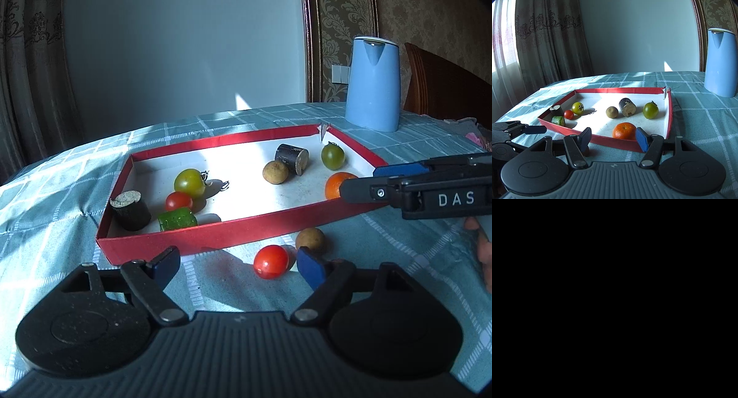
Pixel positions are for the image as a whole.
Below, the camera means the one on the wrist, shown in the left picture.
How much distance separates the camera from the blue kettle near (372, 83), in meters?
0.417
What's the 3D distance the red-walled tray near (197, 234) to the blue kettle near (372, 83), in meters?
0.506
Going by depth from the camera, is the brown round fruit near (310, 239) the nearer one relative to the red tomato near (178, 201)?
yes
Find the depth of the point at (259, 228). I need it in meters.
0.185
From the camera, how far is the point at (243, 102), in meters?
1.059
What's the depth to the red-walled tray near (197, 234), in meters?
0.173
